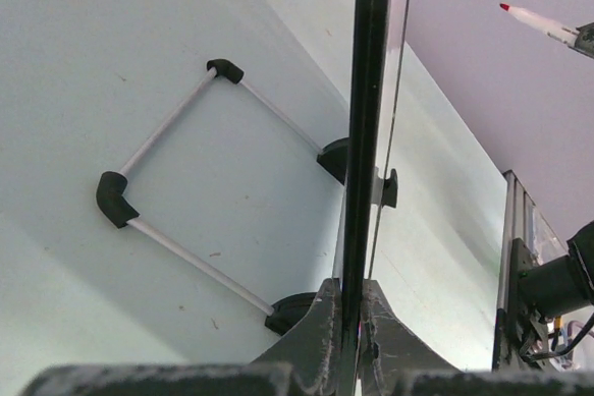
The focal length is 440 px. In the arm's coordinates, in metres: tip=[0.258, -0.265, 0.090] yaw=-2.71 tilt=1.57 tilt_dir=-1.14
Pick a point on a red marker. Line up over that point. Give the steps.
Red marker: pixel (561, 33)
Going straight down, the gripper lands at: (212, 369)
Error right in the picture ≈ 0.108 m
Error up in the picture ≈ 0.215 m
Picture right, in the arm's axes = (cos(yaw), sin(yaw)) = (cos(-2.71), sin(-2.71)) = (-0.908, -0.418)
Picture up, in the arm's axes = (-sin(yaw), cos(yaw)) = (0.418, -0.908)
Move = error right · picture right + error up · picture up = 0.108 · (-0.908, -0.418) + 0.215 · (0.418, -0.908) = (-0.008, -0.240) m
New position = tip + move = (0.258, -0.265) + (-0.008, -0.240) = (0.250, -0.505) m
Distance to move = √((-0.008)² + (-0.240)²) = 0.240 m
Lined up before moving (within 0.02 m)? 0.240 ≥ 0.02, so no
